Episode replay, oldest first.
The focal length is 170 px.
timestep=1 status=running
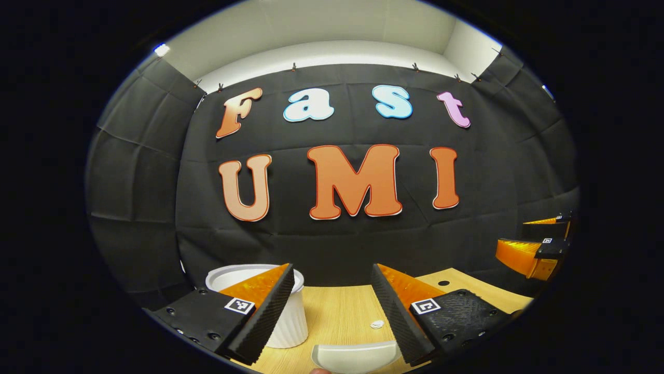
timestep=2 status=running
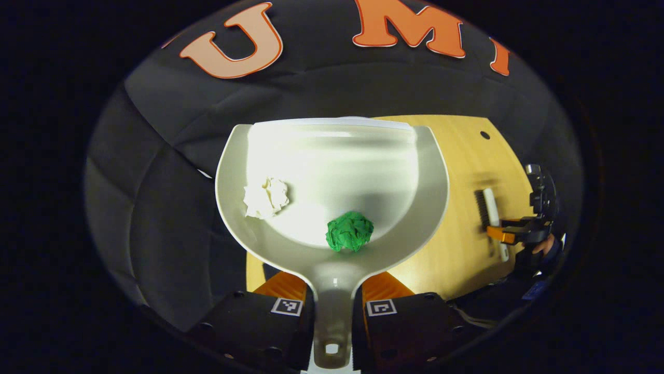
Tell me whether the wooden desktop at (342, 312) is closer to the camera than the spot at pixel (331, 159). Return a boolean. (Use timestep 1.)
True
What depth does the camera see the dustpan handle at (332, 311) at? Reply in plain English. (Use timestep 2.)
About 7.2 centimeters.
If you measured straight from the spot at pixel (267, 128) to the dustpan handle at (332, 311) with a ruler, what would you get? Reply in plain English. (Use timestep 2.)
About 18.2 centimeters apart.
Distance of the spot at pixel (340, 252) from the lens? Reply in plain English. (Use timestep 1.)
The depth is 53.7 centimeters.
